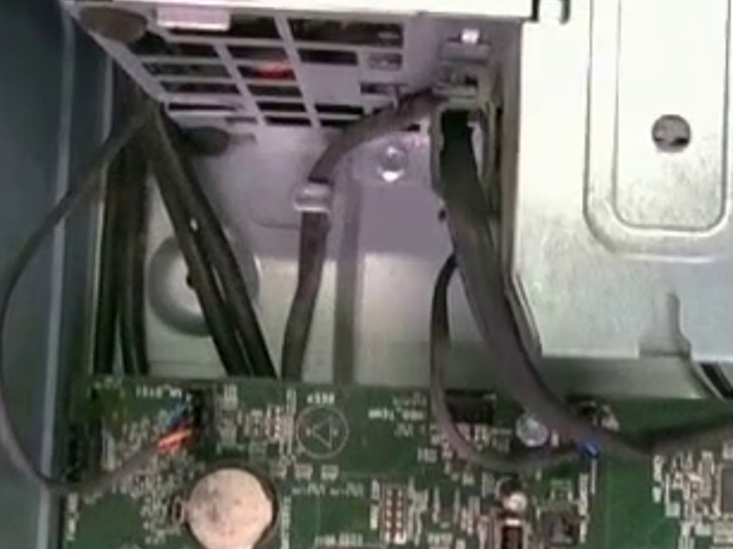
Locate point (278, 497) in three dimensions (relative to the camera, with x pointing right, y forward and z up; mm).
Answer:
(-21, 226, -53)

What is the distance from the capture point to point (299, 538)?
225 mm

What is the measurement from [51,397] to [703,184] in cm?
15.2

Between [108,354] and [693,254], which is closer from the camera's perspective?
[693,254]

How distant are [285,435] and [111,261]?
0.064m

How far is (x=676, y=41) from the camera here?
149 mm

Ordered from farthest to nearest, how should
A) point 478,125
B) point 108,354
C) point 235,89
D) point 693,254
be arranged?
point 108,354
point 235,89
point 478,125
point 693,254

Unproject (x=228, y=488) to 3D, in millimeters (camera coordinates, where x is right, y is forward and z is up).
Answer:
(-32, 221, -50)

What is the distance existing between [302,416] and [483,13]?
11.2 centimetres

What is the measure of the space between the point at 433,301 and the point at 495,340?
0.221 ft

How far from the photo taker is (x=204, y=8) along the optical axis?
0.508 ft

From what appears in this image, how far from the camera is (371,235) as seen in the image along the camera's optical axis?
245mm

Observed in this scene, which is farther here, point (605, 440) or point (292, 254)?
point (292, 254)

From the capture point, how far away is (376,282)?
244 mm

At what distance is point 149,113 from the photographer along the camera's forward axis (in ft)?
0.719

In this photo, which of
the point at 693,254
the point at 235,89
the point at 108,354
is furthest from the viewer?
the point at 108,354

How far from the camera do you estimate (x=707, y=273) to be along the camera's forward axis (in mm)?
146

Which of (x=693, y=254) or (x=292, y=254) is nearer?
(x=693, y=254)

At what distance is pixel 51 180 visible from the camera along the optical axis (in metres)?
0.219

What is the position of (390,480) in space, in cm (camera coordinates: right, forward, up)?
(0.6, 22.6, -5.0)

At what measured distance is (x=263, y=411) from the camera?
0.228 metres

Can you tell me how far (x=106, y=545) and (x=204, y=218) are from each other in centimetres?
8.2

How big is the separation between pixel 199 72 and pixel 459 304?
8.8cm
